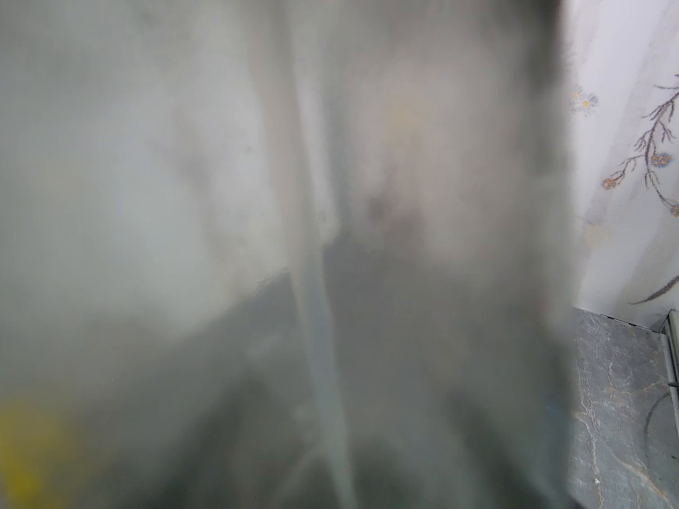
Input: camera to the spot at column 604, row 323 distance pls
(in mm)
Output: About 484 millimeters.
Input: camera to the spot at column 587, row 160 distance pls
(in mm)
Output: About 472 millimeters.
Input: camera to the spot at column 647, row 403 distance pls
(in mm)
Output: About 367 millimeters.
